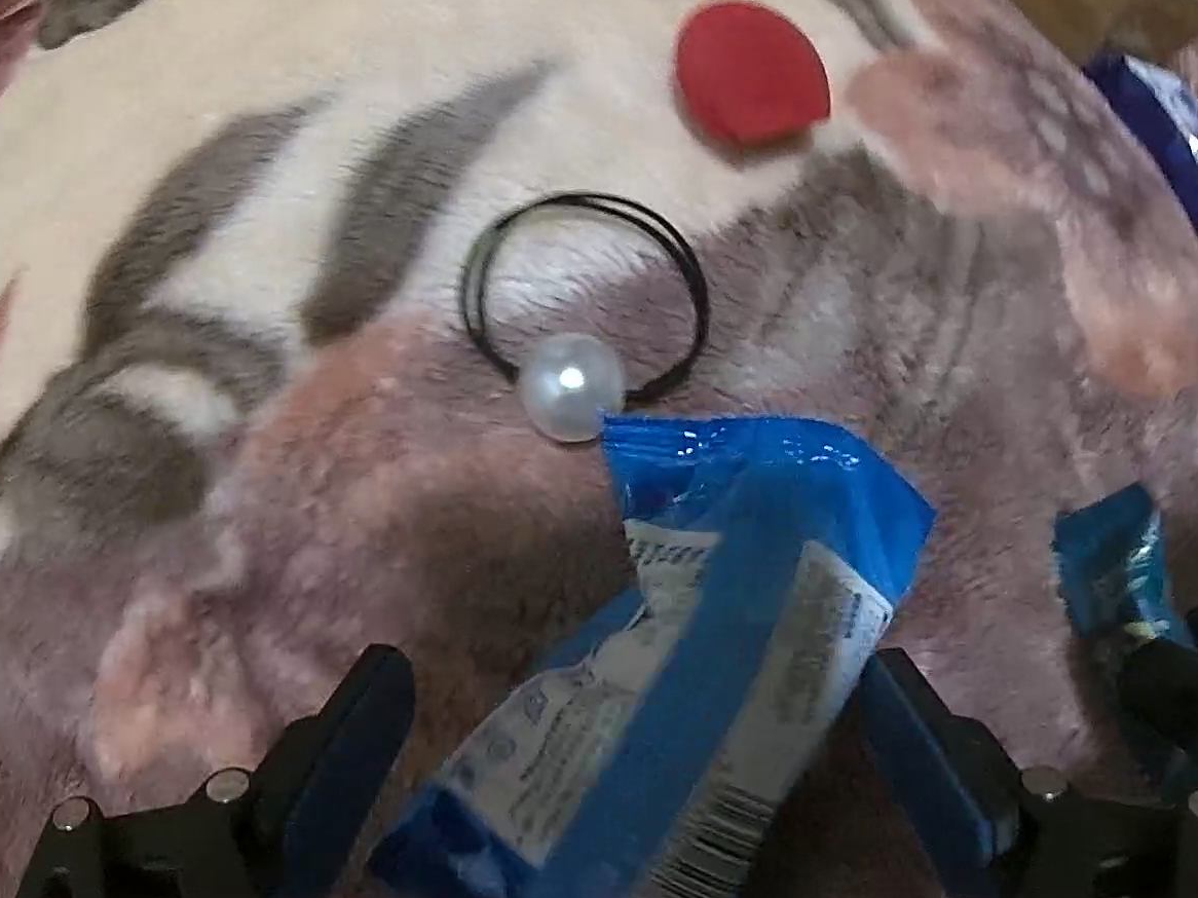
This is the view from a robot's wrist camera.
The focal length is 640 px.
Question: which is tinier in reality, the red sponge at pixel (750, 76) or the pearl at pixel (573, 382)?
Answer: the pearl

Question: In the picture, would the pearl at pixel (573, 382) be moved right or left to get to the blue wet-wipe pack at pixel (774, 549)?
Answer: right

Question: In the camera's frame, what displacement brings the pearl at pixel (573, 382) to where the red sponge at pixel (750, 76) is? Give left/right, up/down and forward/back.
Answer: right by 41 millimeters / up by 81 millimeters / forward by 4 millimeters

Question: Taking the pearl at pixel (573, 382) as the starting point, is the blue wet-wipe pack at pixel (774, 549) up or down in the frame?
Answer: down

